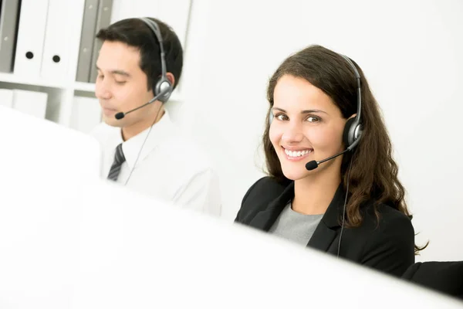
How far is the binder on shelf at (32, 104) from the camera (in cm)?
256.0
